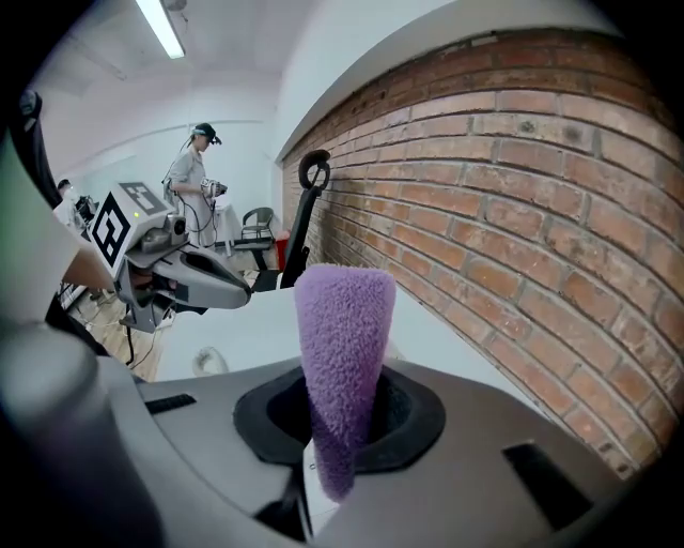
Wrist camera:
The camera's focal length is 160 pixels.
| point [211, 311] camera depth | 12 in |
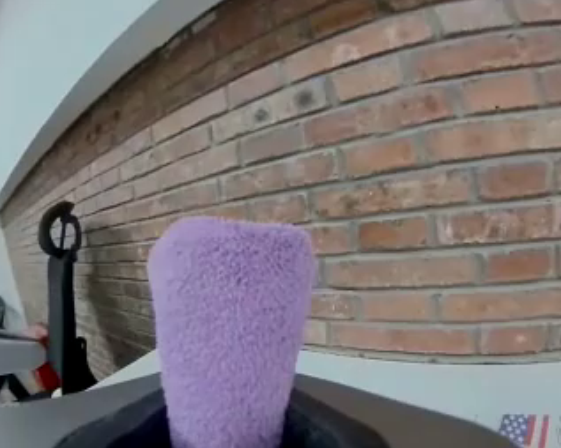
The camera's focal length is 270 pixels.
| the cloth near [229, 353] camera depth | 2 in |
